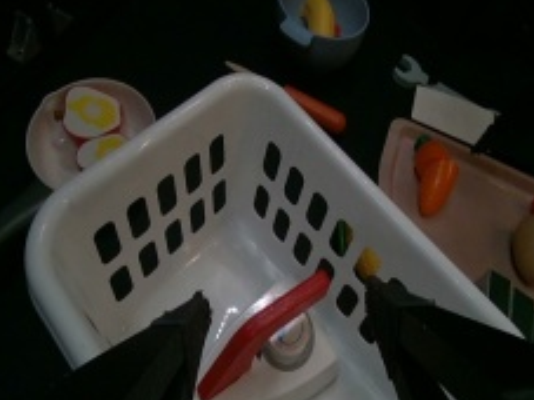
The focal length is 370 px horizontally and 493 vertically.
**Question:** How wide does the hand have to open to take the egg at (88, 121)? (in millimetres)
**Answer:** 54 millimetres

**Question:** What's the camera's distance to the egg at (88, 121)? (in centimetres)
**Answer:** 36.2 centimetres

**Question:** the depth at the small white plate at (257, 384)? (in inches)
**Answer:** 10.6 inches

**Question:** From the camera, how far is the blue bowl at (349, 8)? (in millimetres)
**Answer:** 493 millimetres

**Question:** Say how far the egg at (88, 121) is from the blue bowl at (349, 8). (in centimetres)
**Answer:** 34.7 centimetres

